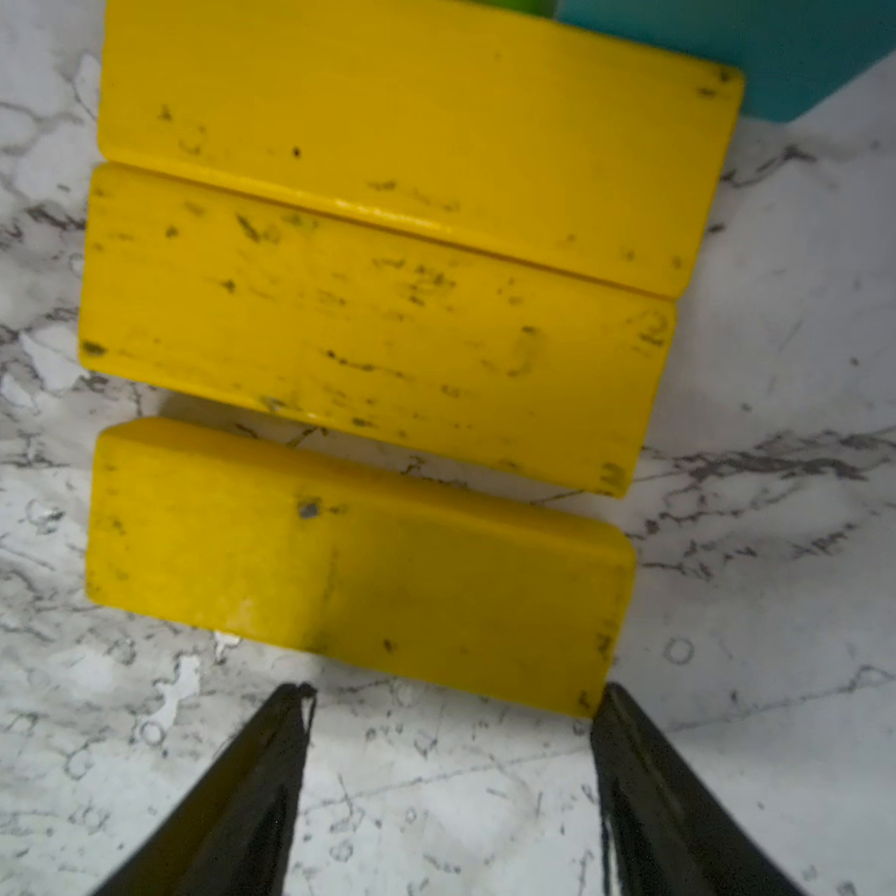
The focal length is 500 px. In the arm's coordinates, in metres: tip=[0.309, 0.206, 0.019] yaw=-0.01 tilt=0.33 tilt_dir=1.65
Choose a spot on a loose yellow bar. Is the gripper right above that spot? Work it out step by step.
Loose yellow bar: at (358, 566)
Spot straight below the gripper: (458, 694)
Gap right in the picture: about -0.016 m
Gap up in the picture: about 0.032 m
Picture right, in the arm's axes = (cos(yaw), sin(yaw)) = (cos(-0.01), sin(-0.01)) = (1.000, -0.010)
Picture up, in the arm's axes = (-sin(yaw), cos(yaw)) = (0.010, 1.000)
Move = gap right * picture right + gap up * picture up = -0.016 * (1.000, -0.010) + 0.032 * (0.010, 1.000) = (-0.016, 0.032) m
New position = tip + move = (0.309, 0.206) + (-0.016, 0.032) = (0.293, 0.238) m
Distance to move = sqrt((-0.016)^2 + 0.032^2) = 0.036 m
Lined up (within 0.02 m)? 0.036 >= 0.02, so no
